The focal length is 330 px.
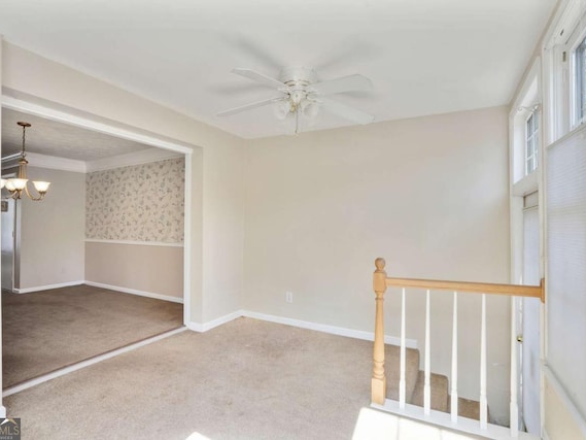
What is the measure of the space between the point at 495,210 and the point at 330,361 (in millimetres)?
2038

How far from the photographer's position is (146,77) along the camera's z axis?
2.51 metres

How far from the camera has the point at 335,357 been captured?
10.0 ft

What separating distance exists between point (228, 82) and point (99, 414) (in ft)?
8.23

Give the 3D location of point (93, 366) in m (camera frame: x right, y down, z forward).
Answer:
(-1.70, 1.24, 2.73)

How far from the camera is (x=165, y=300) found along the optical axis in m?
5.00

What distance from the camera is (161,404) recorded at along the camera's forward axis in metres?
2.20

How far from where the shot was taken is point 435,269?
128 inches

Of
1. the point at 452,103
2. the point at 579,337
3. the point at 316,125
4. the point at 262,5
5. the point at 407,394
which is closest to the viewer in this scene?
the point at 579,337

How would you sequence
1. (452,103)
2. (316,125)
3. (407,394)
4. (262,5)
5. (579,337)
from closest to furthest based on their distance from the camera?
(579,337) → (262,5) → (407,394) → (452,103) → (316,125)

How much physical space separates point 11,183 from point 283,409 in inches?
161

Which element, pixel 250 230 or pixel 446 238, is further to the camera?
pixel 250 230

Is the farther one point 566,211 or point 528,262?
point 528,262

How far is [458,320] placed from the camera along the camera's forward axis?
318 centimetres

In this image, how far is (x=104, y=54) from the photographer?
2172 millimetres

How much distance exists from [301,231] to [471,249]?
1.77m

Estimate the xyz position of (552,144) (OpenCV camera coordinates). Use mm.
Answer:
(1304, -378, 1682)

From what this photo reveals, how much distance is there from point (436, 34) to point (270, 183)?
255 centimetres

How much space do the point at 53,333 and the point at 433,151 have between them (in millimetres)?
4409

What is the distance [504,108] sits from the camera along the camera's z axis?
3.01 metres

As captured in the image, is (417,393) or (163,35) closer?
(163,35)

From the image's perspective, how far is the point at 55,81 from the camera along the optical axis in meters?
2.26

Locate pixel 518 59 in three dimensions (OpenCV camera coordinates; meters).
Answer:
(1.50, -1.07, 2.22)
